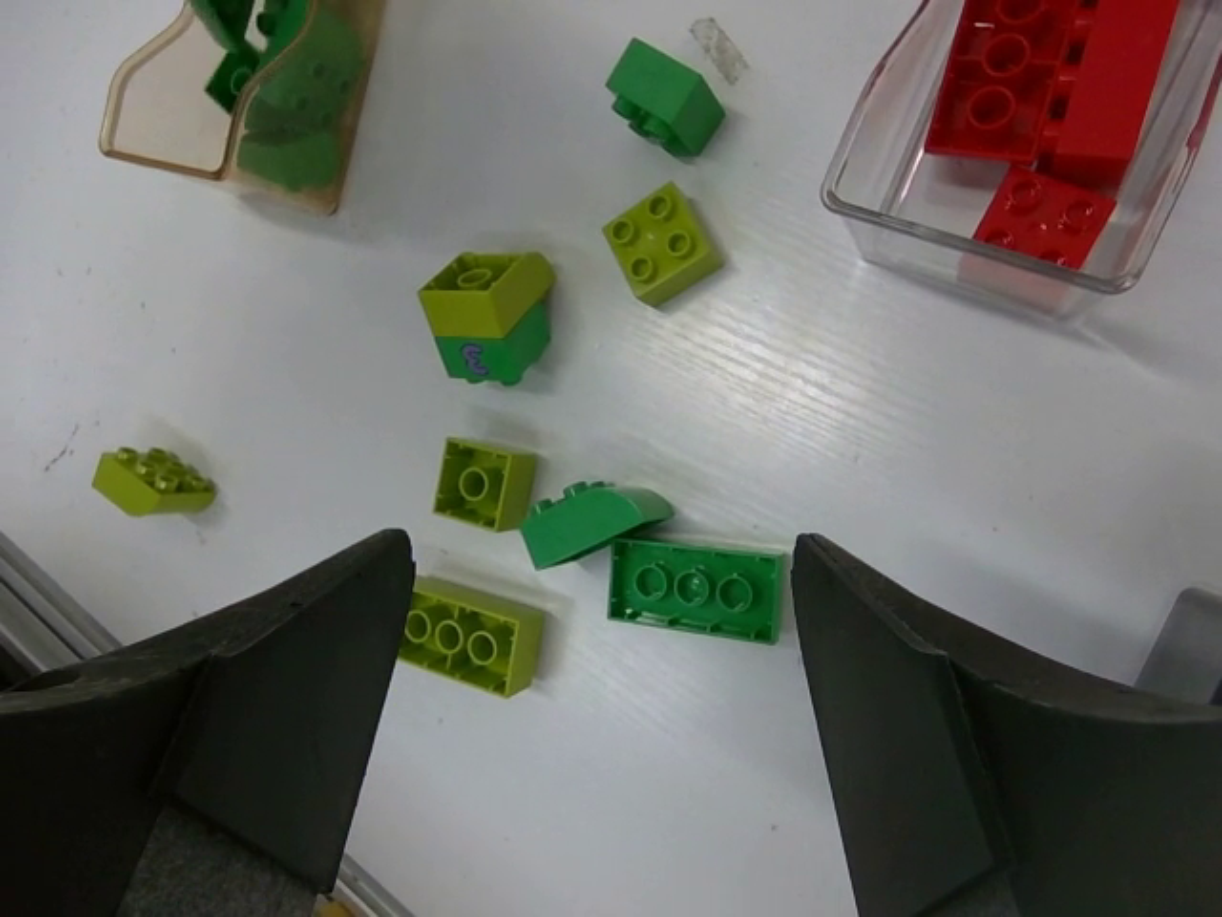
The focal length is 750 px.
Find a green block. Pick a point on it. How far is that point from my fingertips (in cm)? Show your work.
Where the fingertips would meet: at (598, 549), depth ≈ 14.9 cm
Green block: at (659, 243), depth ≈ 27.0 cm
Ahead = object depth − fingertip depth = 27.0 − 14.9 = 12.1 cm
Right of the fingertips ≈ 1.7 cm
Down from the fingertips ≈ -9.4 cm
Total distance = √(ahead² + right² + down²) = √(12.1² + 1.7² + (-9.4)²) = 15.4 cm
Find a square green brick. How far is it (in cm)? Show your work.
Pixel: (485, 486)
Edge pixels: (439, 476), (529, 494)
Size in pixels = √((529 − 439)² + (494 − 476)²) = 92 px
Real size ≈ 3.7 cm
Depth = focal length × real size / size in pixels = 750 × 3.7 / 92 = 30.2 cm
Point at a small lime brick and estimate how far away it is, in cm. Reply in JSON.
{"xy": [149, 482], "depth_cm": 36.2}
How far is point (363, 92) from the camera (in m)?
0.345
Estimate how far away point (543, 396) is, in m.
0.309
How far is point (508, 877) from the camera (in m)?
0.313
